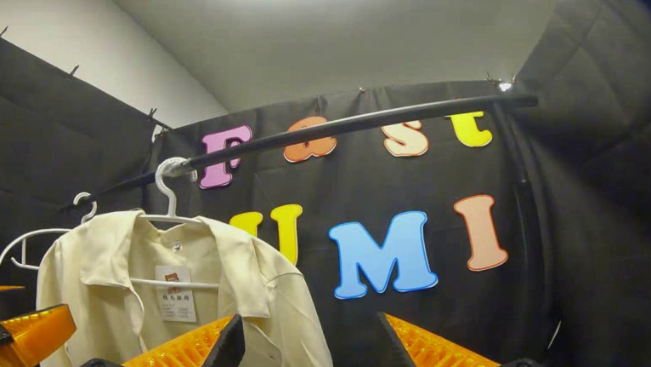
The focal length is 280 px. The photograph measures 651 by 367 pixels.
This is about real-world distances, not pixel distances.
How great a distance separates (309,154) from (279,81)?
188.7cm

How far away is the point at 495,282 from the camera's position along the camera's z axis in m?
0.73

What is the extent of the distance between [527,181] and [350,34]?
6.609 ft

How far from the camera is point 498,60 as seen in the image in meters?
2.11

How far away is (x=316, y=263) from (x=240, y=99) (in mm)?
2584

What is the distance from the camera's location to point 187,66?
2.29 meters

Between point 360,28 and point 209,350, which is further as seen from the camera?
point 360,28

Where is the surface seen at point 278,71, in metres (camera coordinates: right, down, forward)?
(-0.455, -1.281, 2.481)

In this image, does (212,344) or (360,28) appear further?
(360,28)

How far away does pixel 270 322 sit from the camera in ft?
0.96

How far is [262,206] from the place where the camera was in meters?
1.04

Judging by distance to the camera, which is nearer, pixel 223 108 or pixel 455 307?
pixel 455 307

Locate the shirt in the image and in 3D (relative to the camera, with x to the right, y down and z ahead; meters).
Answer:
(256, 362), at (-0.082, 0.242, 0.252)

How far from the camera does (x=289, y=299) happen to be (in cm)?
34.2

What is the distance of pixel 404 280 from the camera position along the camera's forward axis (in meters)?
0.80

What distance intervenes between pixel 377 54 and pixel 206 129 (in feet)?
6.07

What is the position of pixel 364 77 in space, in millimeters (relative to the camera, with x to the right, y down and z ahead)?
(409, -1256, 2615)

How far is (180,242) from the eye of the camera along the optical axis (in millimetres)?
344
